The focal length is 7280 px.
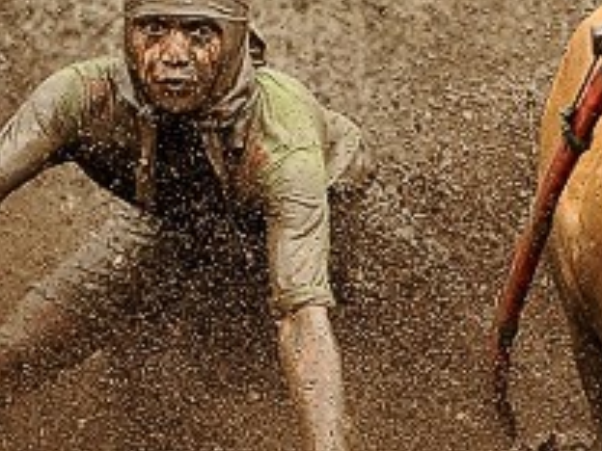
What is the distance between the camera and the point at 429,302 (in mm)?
21129

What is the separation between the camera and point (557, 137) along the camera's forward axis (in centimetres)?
1802

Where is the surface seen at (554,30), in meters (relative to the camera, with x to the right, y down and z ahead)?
(0.82, -0.64, 23.72)

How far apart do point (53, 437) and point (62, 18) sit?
142 inches

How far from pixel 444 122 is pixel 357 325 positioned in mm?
2431

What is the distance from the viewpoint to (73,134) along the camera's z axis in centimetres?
1878

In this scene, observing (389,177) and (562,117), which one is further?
(389,177)

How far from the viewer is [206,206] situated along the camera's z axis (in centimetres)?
1916

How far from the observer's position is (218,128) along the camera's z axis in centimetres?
1852

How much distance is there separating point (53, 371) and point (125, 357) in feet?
0.75

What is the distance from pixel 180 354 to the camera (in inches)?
780

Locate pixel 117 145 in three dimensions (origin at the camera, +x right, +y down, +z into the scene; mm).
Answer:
(-475, -206, 18826)

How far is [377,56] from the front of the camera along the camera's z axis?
23.8 metres

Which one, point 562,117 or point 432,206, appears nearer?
point 562,117

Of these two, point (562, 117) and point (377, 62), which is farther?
point (377, 62)

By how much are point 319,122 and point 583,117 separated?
2640mm

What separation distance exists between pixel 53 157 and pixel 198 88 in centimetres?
72

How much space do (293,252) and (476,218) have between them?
3.52m

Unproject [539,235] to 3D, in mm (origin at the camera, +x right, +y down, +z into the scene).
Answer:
(560, 24, 17085)

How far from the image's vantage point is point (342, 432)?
17.6 meters

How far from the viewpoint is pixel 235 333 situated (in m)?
19.6
